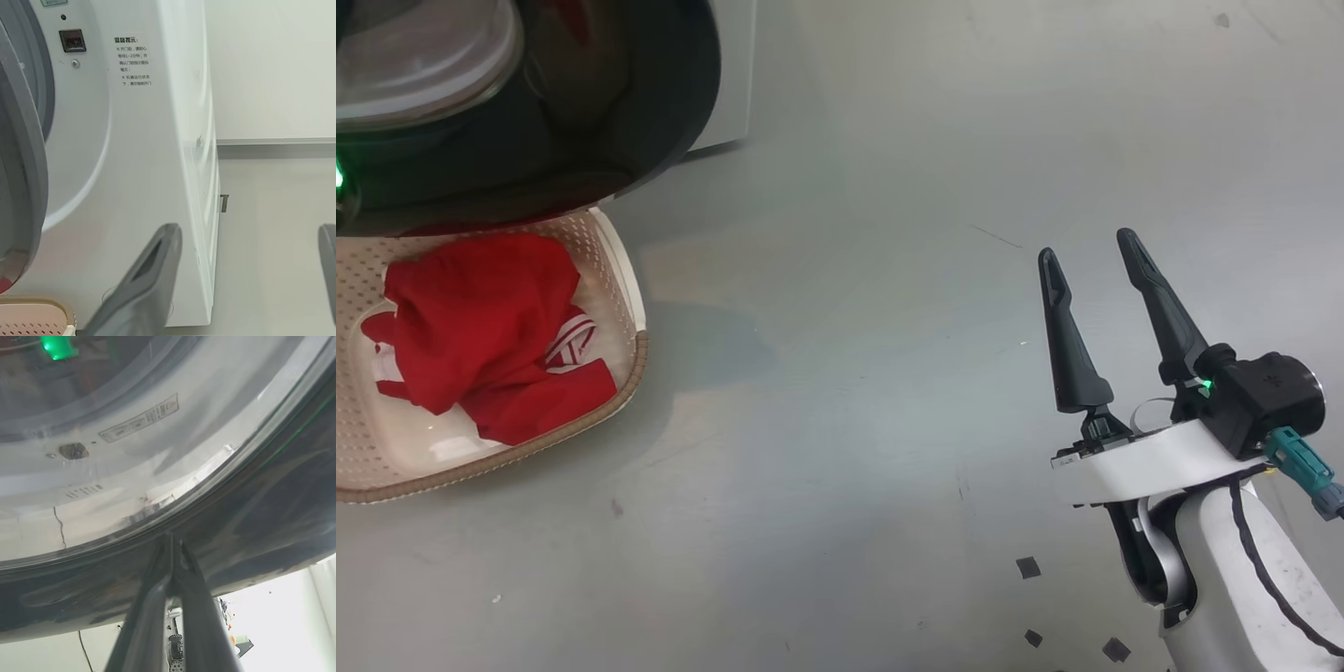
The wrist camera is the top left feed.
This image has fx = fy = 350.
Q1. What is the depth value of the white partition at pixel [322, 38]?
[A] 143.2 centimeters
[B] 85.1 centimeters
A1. B

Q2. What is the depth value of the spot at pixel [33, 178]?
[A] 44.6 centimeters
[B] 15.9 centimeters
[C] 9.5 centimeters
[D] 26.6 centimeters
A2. D

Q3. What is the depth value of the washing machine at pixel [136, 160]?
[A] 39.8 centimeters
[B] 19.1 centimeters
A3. A

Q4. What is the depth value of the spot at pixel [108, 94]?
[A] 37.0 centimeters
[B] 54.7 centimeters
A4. A

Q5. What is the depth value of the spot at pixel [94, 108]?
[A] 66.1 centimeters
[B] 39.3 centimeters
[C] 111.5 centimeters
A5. B

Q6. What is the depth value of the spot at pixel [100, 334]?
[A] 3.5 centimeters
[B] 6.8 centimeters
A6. B

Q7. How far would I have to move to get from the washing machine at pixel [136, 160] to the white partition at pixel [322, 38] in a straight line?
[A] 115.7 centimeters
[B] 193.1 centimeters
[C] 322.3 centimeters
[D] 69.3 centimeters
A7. D

